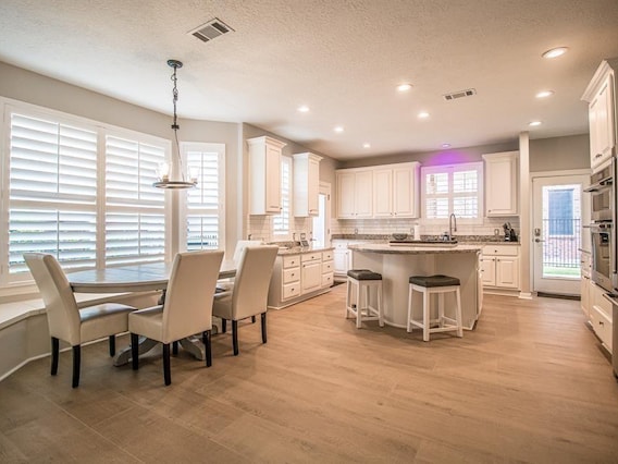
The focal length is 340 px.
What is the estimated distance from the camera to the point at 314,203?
6.23 m

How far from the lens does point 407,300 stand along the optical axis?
3916 mm

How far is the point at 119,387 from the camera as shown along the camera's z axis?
2569mm

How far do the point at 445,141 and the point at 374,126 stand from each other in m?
1.62

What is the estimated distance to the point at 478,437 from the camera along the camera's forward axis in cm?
193

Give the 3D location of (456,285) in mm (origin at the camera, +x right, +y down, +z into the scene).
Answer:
(1542, 563, 3516)

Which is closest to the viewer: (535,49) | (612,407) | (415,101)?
(612,407)

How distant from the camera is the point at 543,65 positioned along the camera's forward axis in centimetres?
326

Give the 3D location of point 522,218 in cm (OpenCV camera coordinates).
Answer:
(344, -22, 541)

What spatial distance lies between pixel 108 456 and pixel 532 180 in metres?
6.76

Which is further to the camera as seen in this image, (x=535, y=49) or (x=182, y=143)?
(x=182, y=143)

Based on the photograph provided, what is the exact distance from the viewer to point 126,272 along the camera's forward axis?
311 cm

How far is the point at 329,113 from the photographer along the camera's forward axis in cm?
468

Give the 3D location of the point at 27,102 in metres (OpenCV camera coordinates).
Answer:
(-2.79, -1.28, 3.39)

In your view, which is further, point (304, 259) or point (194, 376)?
point (304, 259)

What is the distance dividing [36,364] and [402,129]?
5338 millimetres

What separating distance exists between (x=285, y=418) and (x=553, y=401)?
6.01 ft

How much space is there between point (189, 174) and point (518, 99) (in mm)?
4389

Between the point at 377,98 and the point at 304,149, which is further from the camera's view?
the point at 304,149

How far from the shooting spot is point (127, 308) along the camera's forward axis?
9.70 ft

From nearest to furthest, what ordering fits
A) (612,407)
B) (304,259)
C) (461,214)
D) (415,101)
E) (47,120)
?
(612,407), (47,120), (415,101), (304,259), (461,214)

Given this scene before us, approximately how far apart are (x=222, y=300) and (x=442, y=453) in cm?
223

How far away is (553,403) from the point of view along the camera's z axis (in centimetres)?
227
